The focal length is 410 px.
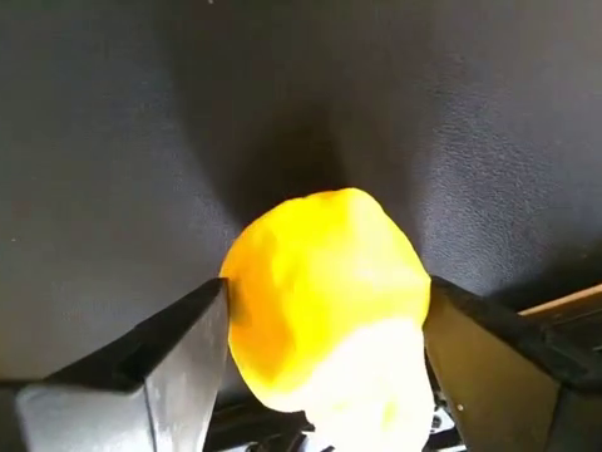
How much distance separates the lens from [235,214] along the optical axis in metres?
0.123

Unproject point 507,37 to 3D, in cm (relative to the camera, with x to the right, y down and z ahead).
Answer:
(4.6, -4.2, 9.1)

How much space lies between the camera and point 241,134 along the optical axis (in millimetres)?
107

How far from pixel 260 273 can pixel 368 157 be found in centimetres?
4.3

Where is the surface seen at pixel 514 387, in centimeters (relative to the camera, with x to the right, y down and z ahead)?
(3.5, 2.6, 6.7)

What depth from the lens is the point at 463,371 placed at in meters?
0.083

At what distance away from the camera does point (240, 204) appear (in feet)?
0.395

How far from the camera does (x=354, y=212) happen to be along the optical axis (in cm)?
9.3

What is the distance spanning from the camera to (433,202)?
0.392ft

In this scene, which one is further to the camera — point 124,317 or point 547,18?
point 124,317

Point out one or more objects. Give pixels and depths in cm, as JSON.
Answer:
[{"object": "whitish bulb", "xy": [374, 376], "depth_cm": 9.5}]

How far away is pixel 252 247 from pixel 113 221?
5.4cm

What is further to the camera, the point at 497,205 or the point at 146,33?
the point at 497,205

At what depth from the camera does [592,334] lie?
14.0 cm

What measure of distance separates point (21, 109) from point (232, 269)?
6.8cm

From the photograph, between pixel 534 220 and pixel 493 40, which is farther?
pixel 534 220

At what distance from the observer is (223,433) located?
0.623ft

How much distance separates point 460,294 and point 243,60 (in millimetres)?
72
